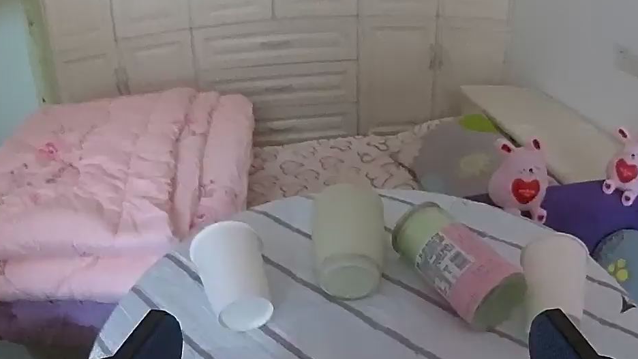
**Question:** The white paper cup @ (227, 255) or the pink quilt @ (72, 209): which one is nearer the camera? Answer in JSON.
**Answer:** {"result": "white paper cup"}

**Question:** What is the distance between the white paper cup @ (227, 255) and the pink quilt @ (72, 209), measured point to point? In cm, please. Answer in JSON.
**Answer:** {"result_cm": 65.1}

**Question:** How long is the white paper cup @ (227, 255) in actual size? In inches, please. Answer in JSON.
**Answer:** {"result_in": 4.0}

